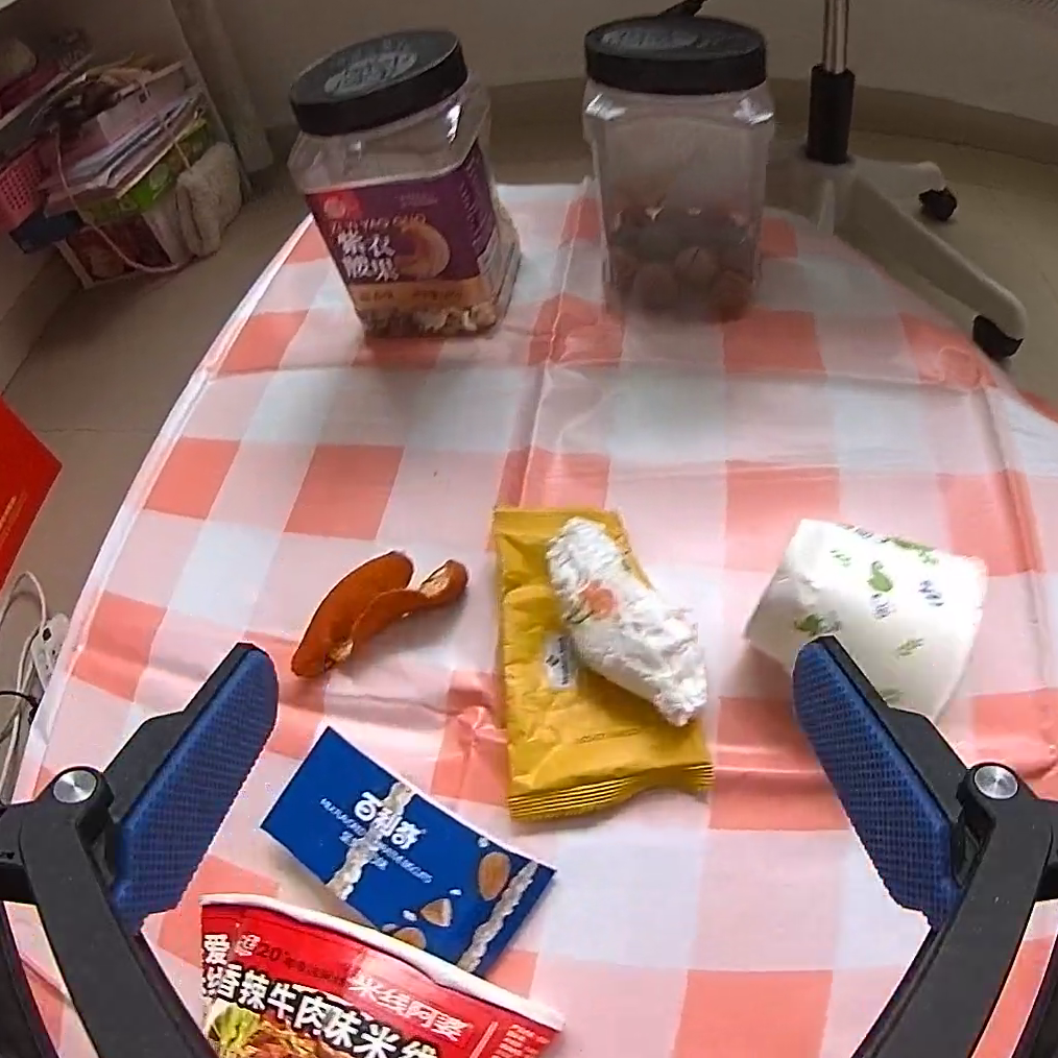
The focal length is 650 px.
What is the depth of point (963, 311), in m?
0.674
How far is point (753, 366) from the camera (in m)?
0.336
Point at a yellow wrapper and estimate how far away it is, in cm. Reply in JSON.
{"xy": [581, 742], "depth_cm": 23.0}
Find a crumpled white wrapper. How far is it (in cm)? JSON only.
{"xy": [633, 627], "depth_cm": 23.1}
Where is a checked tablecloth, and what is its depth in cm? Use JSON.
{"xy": [759, 429], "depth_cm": 31.2}
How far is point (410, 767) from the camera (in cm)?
24.4
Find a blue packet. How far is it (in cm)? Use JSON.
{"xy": [404, 846], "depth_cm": 20.6}
